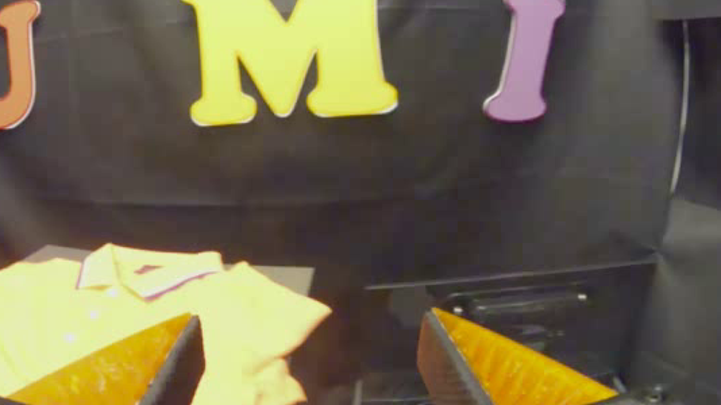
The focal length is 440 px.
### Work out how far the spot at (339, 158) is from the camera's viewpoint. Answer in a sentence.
The camera sees the spot at (339, 158) at a depth of 29.6 inches.

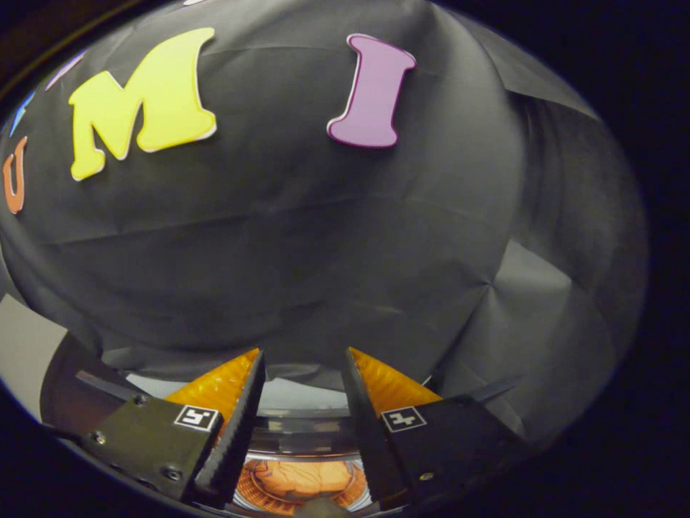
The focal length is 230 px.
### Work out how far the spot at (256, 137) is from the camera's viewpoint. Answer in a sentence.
The camera sees the spot at (256, 137) at a depth of 11.2 inches.

